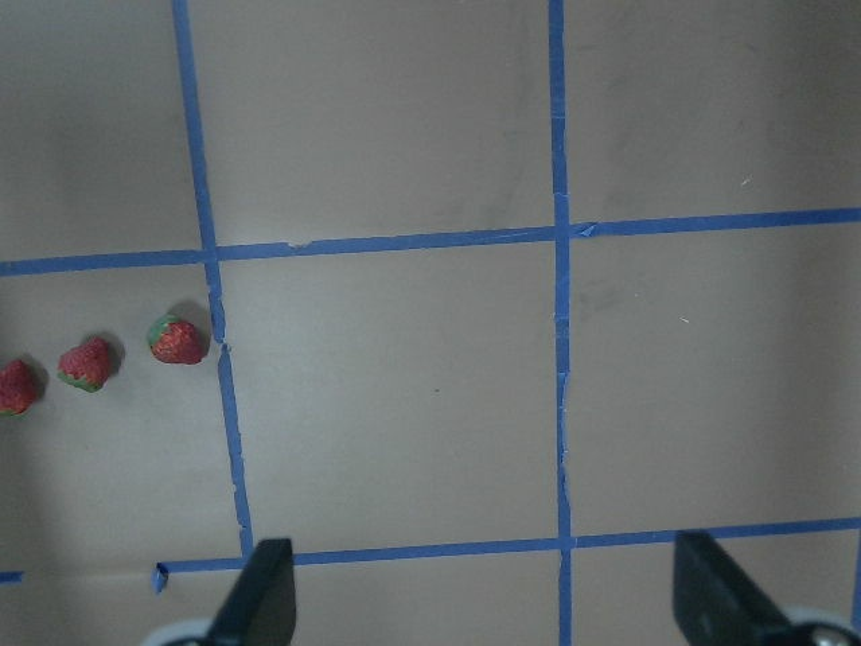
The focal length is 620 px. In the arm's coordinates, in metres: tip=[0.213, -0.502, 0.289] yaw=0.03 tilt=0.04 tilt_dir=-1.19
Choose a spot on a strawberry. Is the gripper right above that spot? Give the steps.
Strawberry: at (85, 366)
Going straight down, the gripper lands at: (447, 350)
Offset right in the picture ≈ -0.241 m
Offset up in the picture ≈ 0.001 m
Picture right, in the arm's axes = (cos(yaw), sin(yaw)) = (cos(0.03), sin(0.03)) = (1.000, 0.030)
Picture up, in the arm's axes = (-sin(yaw), cos(yaw)) = (-0.030, 1.000)
Move = offset right · picture right + offset up · picture up = -0.241 · (1.000, 0.030) + 0.001 · (-0.030, 1.000) = (-0.241, -0.006) m
Goal = tip + move = (0.213, -0.502) + (-0.241, -0.006) = (-0.028, -0.508) m
Distance to move = √((-0.241)² + (-0.006)²) = 0.241 m
Lined up (within 0.02 m)? 0.241 ≥ 0.02, so no
